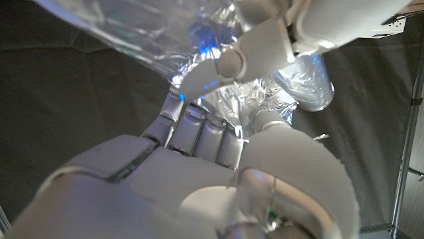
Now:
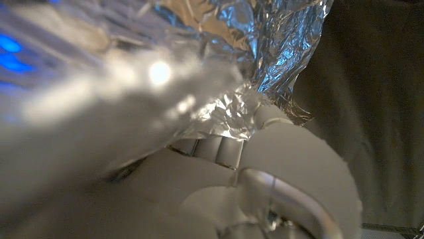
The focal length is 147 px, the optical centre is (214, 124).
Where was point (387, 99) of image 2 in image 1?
[331, 119]
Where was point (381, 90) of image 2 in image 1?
[325, 114]
